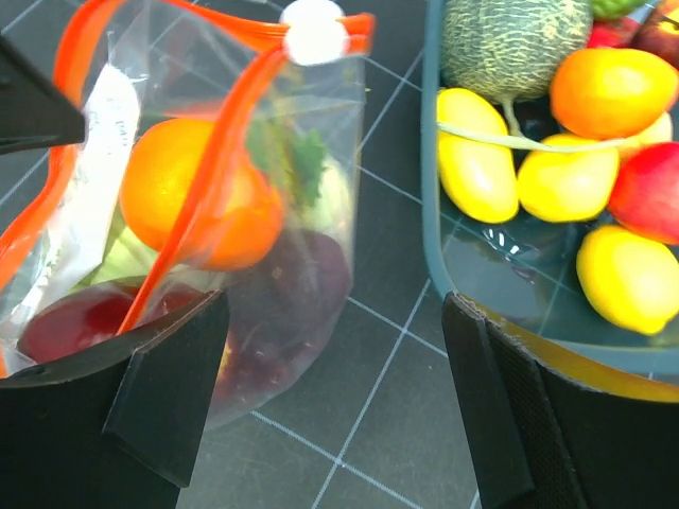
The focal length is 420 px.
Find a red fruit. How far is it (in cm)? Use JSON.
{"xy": [644, 196], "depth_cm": 29.9}
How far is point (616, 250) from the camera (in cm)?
32.0
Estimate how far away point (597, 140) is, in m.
0.308
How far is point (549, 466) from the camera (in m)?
0.075
